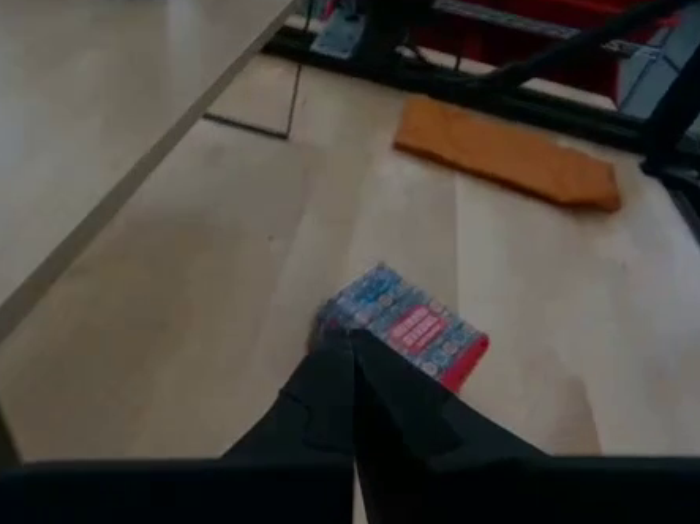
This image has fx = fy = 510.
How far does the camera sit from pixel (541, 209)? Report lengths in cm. Maybe 50.7 cm.
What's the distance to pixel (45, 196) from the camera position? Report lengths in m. Estimated at 0.150 m.
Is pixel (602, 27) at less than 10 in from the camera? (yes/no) no
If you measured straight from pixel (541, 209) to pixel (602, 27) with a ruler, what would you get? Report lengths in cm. My estimate is 24.8 cm.
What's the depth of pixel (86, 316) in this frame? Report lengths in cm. I'd say 29.0 cm.
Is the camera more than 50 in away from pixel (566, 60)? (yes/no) no
